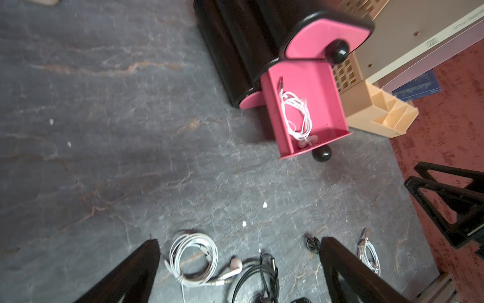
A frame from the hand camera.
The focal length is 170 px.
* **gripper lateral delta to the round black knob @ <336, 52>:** 5.1 inches to the right
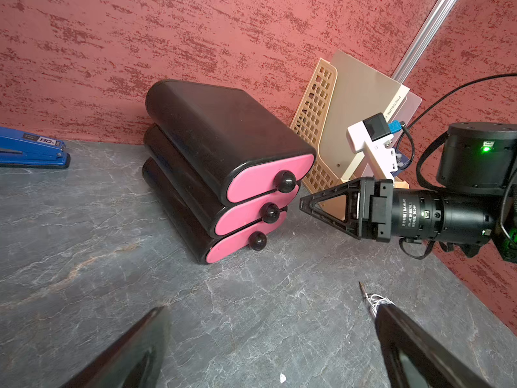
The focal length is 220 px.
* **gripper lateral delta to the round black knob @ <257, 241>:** 1.0 inches to the left
